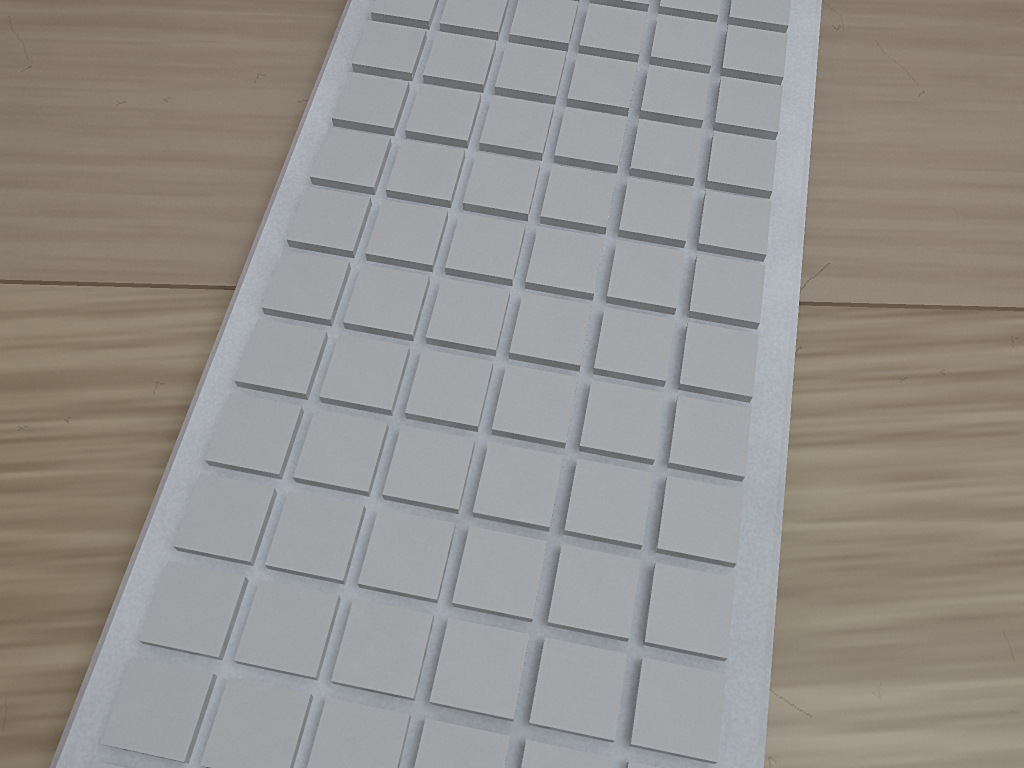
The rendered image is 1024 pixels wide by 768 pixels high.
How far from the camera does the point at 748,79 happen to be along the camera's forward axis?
25.9cm

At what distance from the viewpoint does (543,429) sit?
0.209m

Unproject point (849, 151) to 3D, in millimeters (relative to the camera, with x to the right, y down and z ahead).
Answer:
(92, -63, 267)

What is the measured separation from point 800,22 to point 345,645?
0.666 ft

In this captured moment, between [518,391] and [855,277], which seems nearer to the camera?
[518,391]

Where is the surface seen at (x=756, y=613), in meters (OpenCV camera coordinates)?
(0.049, 0.046, 0.195)

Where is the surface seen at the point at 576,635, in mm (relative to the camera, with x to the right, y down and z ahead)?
(13, 49, 192)

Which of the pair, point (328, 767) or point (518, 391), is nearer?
point (328, 767)

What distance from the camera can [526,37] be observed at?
0.857 ft

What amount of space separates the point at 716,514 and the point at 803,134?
10.9cm

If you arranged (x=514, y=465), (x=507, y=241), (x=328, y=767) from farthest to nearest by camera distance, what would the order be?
1. (x=507, y=241)
2. (x=514, y=465)
3. (x=328, y=767)

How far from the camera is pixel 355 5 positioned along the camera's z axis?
10.61 inches

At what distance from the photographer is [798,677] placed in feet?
0.671

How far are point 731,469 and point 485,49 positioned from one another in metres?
0.130

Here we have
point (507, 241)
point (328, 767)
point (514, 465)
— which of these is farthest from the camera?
point (507, 241)

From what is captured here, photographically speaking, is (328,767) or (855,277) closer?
(328,767)

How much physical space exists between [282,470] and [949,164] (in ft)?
0.634

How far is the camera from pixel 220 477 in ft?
0.665

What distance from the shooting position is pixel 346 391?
0.212 meters

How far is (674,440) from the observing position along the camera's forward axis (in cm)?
20.8

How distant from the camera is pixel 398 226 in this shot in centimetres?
23.2

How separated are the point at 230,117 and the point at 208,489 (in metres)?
0.117

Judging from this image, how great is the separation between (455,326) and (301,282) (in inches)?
1.47
